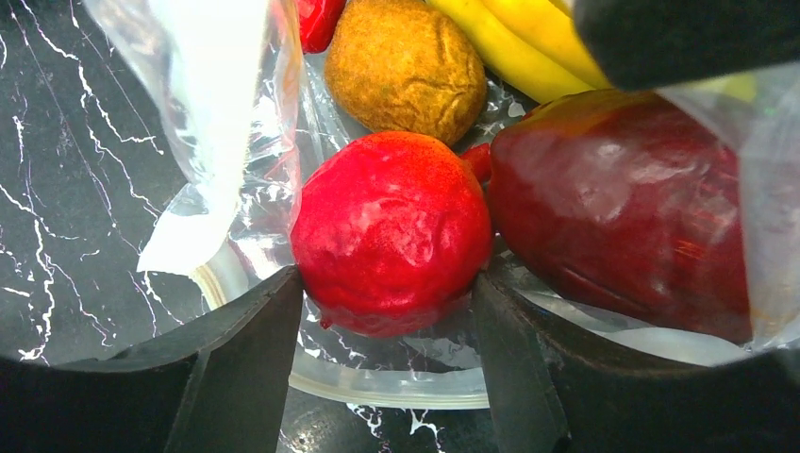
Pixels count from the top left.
The separation between the fingertips and the red round fruit at pixel (x=392, y=230) measures 4 cm.
